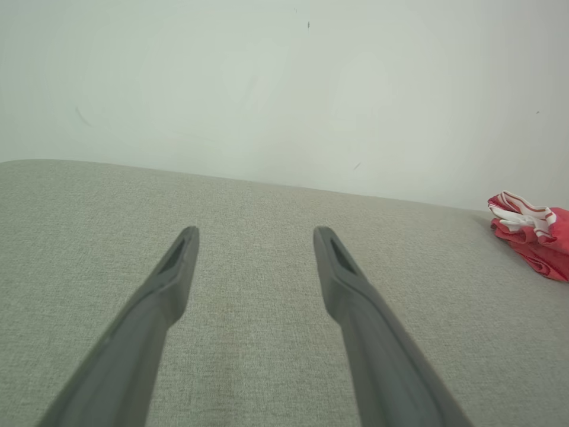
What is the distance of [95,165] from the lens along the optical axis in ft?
1.254

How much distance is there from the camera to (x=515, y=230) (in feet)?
1.400

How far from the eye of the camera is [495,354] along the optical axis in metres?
0.255

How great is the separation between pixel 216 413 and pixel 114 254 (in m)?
0.155

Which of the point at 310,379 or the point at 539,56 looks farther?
the point at 539,56

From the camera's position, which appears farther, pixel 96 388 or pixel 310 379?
pixel 310 379

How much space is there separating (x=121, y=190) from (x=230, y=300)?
0.690ft

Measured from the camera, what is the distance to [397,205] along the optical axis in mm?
480

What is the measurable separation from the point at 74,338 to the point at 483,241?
49.2cm

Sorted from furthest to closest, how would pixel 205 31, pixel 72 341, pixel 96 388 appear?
pixel 205 31
pixel 72 341
pixel 96 388

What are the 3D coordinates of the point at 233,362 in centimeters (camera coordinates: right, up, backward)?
(-3.4, -9.7, -18.7)

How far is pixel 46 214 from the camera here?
261 mm

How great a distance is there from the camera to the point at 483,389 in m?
0.226

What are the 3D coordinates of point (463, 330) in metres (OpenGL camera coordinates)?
(0.155, -0.102, -0.267)

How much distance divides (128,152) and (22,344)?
1.458ft

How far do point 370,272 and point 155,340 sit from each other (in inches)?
10.12

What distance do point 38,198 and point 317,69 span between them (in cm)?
48.1

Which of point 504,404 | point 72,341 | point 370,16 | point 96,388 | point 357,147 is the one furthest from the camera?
point 357,147

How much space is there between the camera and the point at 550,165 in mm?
746

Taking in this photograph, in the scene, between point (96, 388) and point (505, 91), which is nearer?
point (96, 388)

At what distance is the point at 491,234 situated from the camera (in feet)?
1.531

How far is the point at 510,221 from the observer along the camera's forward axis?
435 mm

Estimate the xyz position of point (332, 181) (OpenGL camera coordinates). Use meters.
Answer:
(0.104, 0.072, -0.652)
